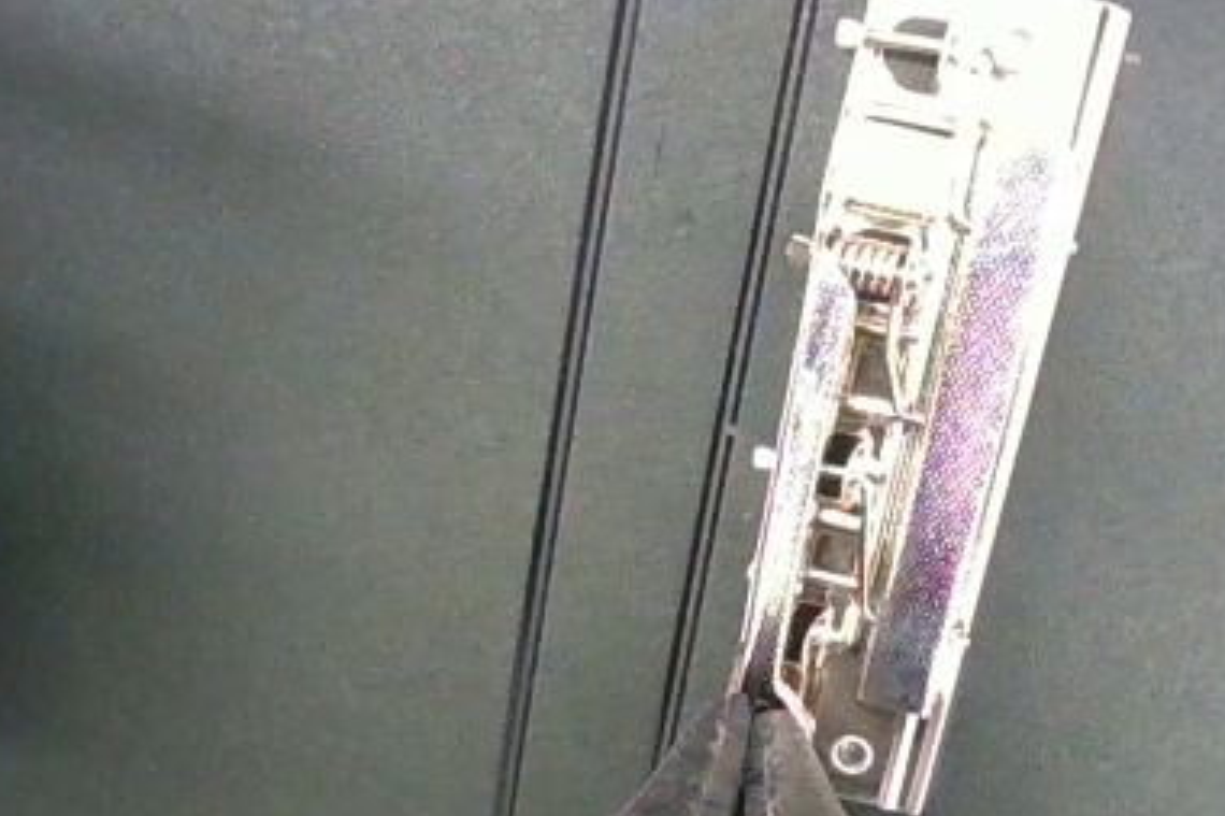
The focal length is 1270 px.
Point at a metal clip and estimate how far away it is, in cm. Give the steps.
Location: (978, 79)
Opposite edges: (796, 354), (1024, 413)
Size in pixels = sqrt((1024 - 796)^2 + (413 - 354)^2) = 236 px
True size ≈ 2.7 cm
Depth = focal length * true size / size in pixels = 1270 * 2.7 / 236 = 14.5 cm
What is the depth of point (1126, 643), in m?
0.155
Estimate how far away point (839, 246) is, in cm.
14.0
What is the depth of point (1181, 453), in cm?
14.8
